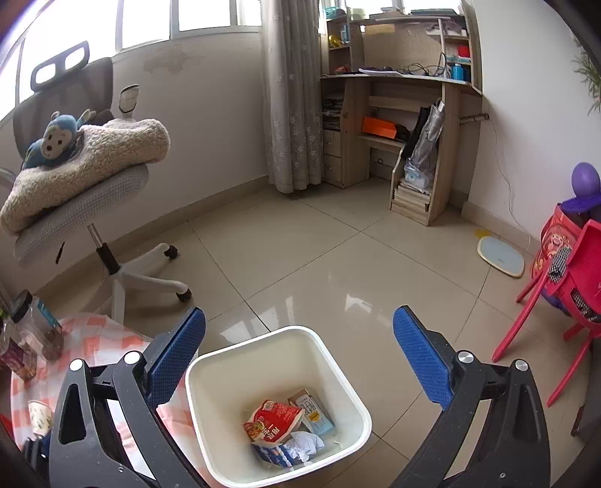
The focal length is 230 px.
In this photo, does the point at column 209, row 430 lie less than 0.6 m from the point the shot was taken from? Yep
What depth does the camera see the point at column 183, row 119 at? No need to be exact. 0.99 m
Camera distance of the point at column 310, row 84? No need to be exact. 1.03 m
